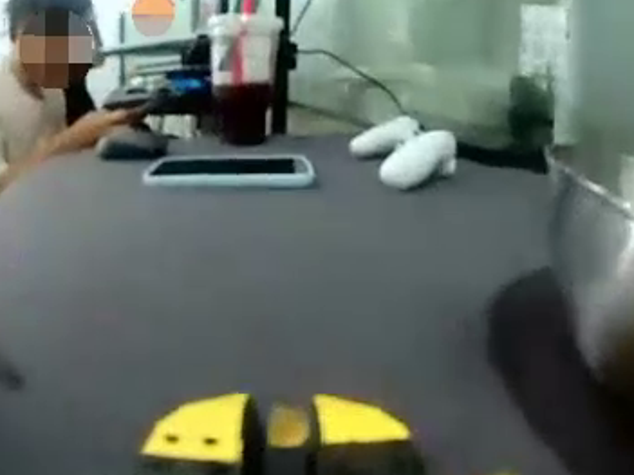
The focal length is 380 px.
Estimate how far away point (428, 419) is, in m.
0.12
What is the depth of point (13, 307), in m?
0.17
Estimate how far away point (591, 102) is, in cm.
41.1
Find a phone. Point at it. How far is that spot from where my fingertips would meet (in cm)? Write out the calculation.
Where the fingertips would meet: pixel (311, 379), depth: about 12.8 cm
Phone: pixel (232, 170), depth: about 38.5 cm
Ahead = object depth - fingertip depth = 38.5 - 12.8 = 25.7 cm
Right of the fingertips: about -6.0 cm
Down from the fingertips: about -11.0 cm
Straight-line distance = sqrt(ahead^2 + right^2 + down^2) = sqrt(25.7^2 + (-6.0)^2 + (-11.0)^2) = 28.6 cm
